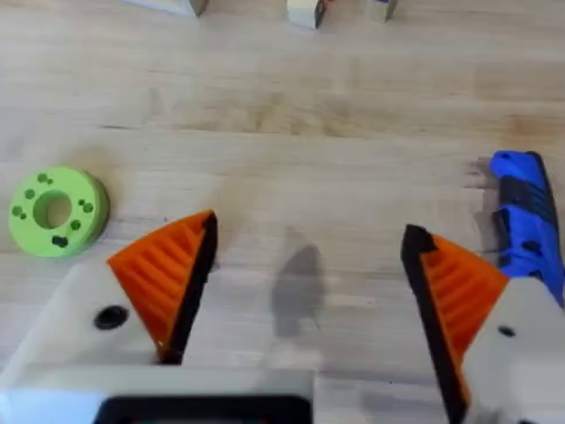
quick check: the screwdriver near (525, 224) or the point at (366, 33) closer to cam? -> The screwdriver near (525, 224) sits closer.
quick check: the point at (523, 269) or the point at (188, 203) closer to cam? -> The point at (523, 269) sits closer.
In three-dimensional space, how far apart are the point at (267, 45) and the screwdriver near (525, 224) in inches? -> Roughly 12.0 in in a straight line.
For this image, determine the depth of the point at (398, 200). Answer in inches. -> The depth is 16.0 in.
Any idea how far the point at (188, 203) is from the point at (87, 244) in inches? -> ~4.0 in
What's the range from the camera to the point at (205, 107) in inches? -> 17.6 in.
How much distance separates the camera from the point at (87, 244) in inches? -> Around 16.6 in.
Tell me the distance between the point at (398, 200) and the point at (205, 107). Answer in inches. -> My estimate is 8.5 in.
